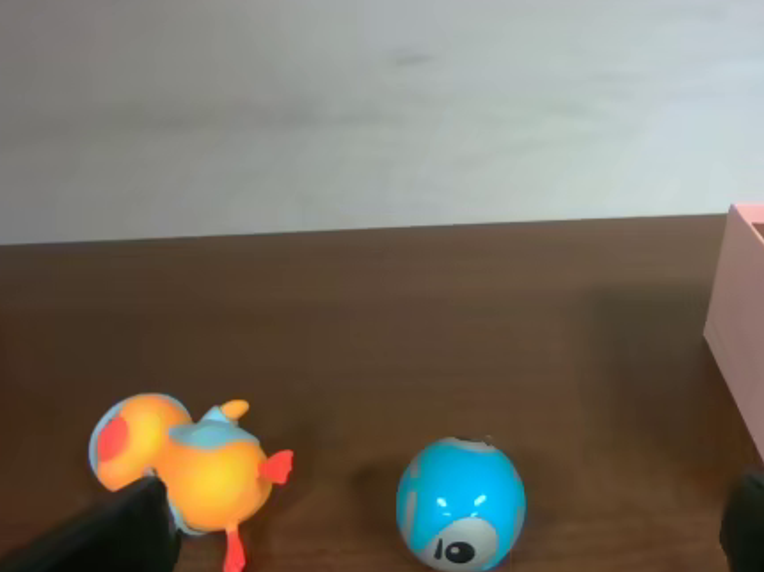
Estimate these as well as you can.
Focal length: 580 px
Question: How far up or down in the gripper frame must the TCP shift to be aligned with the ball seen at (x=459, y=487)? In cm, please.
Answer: In the gripper frame, the vertical correction needed to align with the ball seen at (x=459, y=487) is 10.6 cm down.

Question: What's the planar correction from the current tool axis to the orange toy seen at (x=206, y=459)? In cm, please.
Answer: Move the gripper 11.8 cm to the left and 11.5 cm down.

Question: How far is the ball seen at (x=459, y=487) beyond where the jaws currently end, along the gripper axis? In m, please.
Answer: 0.114 m from the fingertips.

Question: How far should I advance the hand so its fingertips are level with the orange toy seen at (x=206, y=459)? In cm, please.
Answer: 14.1 cm more.

